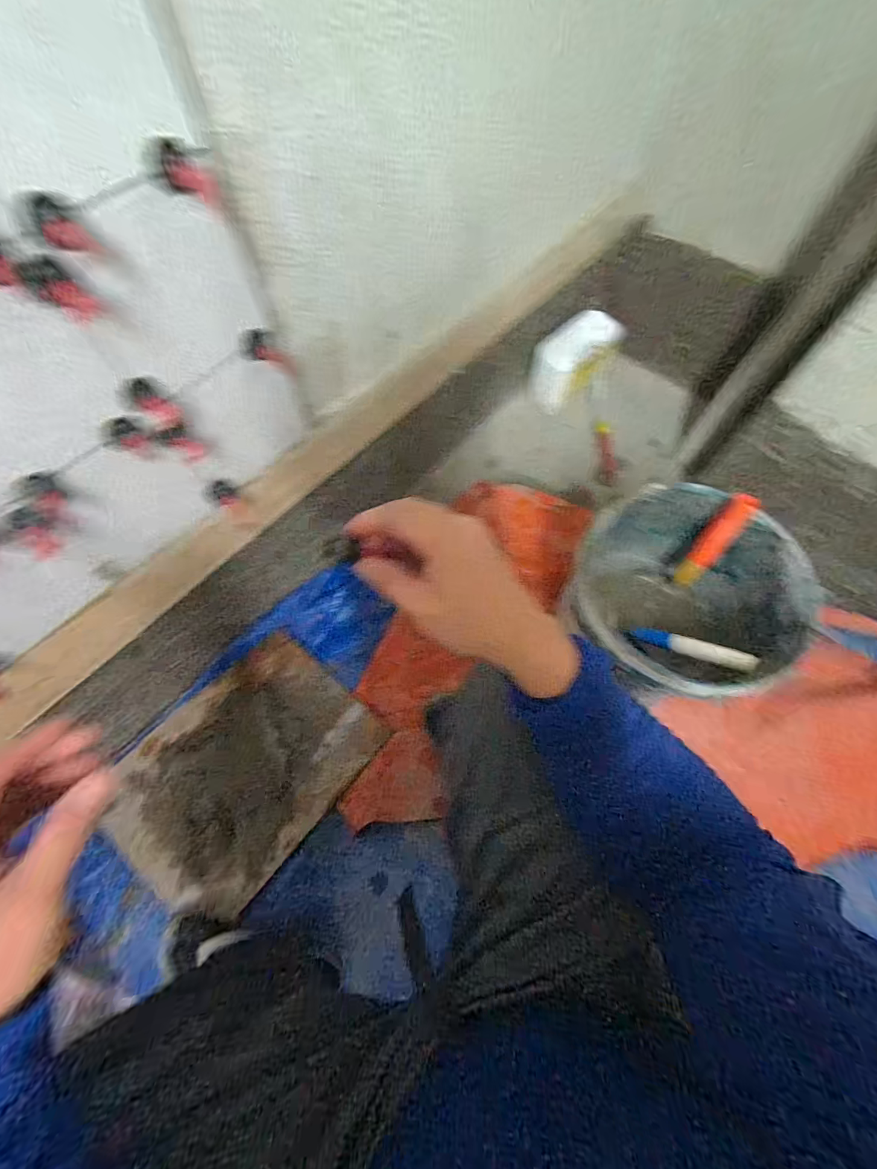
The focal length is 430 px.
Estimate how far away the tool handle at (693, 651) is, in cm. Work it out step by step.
Endpoints: (628, 632), (757, 666)
True span ~ 20.2 cm
Span in the image = sqrt((757 - 628)**2 + (666 - 632)**2) = 133 px
Depth = focal length * true span / span in the image = 430 * 20.2 / 133 = 65.3 cm
